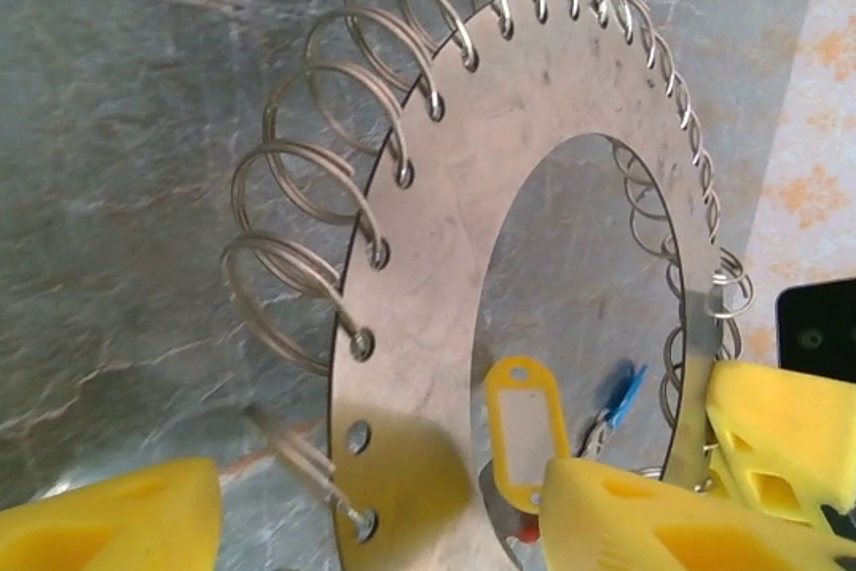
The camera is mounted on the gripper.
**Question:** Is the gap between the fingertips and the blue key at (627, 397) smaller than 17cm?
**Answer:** nope

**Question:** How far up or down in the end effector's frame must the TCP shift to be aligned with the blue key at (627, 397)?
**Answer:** down by 13.3cm

